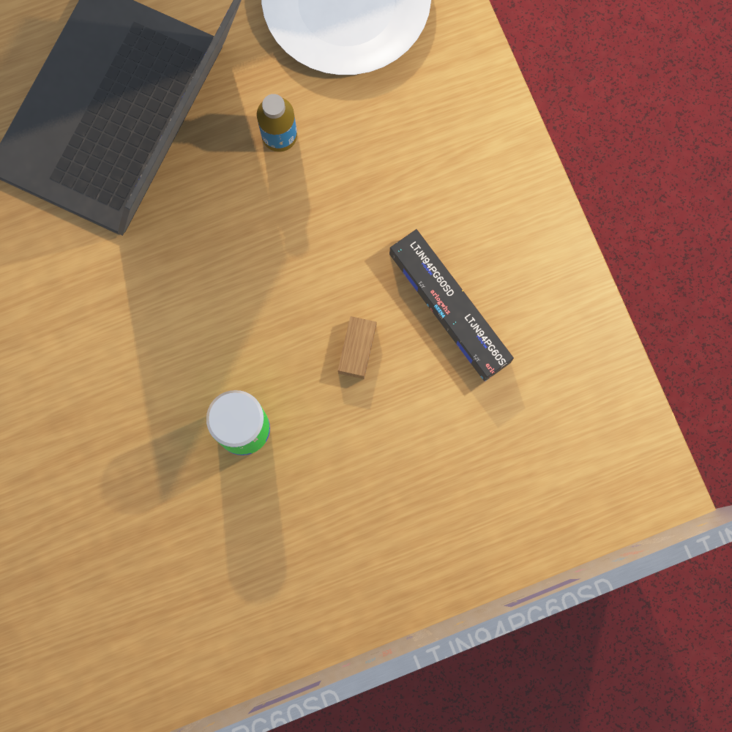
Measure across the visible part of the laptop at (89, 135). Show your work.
Physical size ~ 32.3 cm
Edge pixels: (53, 204), (155, 10)
Size in the image = sqrt((155 - 53)**2 + (204 - 10)**2) = 219 px
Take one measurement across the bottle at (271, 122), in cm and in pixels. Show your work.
Physical size ~ 5.0 cm
Edge pixels: (258, 125), (294, 119)
Size in the image = sqrt((294 - 258)**2 + (125 - 119)**2) = 36 px
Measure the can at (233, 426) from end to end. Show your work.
Physical size ~ 7.2 cm
Edge pixels: (218, 442), (258, 402)
Size in the image = sqrt((258 - 218)**2 + (442 - 402)**2) = 57 px
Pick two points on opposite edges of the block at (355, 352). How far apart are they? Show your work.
Physical size ~ 8.0 cm
Edge pixels: (350, 375), (363, 319)
Size in the image = sqrt((363 - 350)**2 + (375 - 319)**2) = 57 px
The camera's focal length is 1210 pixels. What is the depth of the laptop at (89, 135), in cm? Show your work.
Depth = focal length * physical size / size in the image = 1210 * 32.3 / 219 = 178.5 cm
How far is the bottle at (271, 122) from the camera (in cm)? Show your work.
Depth = focal length * physical size / size in the image = 1210 * 5.0 / 36 = 168.1 cm
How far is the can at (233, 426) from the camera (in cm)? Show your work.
Depth = focal length * physical size / size in the image = 1210 * 7.2 / 57 = 152.8 cm
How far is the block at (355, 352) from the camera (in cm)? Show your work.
Depth = focal length * physical size / size in the image = 1210 * 8.0 / 57 = 169.8 cm
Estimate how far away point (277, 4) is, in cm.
175.6
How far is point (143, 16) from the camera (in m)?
1.76
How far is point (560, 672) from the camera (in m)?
2.29
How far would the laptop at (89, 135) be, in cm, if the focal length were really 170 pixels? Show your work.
Depth = focal length * physical size / size in the image = 170 * 32.3 / 219 = 25.1 cm
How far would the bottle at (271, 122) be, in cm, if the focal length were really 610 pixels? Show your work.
Depth = focal length * physical size / size in the image = 610 * 5.0 / 36 = 84.7 cm
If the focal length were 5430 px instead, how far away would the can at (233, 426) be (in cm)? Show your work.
Depth = focal length * physical size / size in the image = 5430 * 7.2 / 57 = 685.9 cm
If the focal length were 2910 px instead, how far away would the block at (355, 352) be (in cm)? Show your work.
Depth = focal length * physical size / size in the image = 2910 * 8.0 / 57 = 408.4 cm
